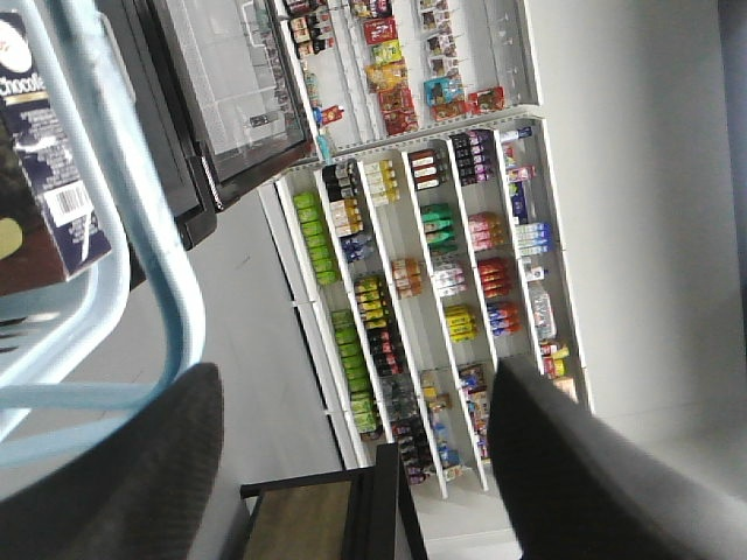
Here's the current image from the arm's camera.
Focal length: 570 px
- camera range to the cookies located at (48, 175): 259 millimeters
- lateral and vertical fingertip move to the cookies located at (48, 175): Left: 137 millimeters, up: 10 millimeters
